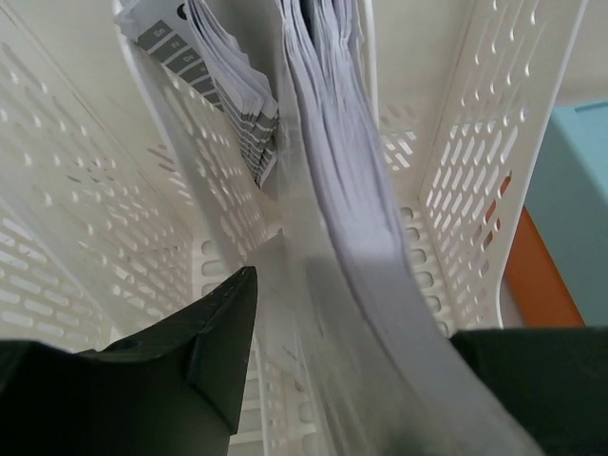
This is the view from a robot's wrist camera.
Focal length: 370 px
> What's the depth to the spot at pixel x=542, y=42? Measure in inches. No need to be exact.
6 inches
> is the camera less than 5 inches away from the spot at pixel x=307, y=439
No
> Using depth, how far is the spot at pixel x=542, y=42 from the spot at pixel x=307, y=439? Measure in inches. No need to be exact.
12 inches
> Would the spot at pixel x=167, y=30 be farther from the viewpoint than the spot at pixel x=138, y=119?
No
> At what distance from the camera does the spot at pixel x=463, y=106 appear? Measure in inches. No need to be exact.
9 inches
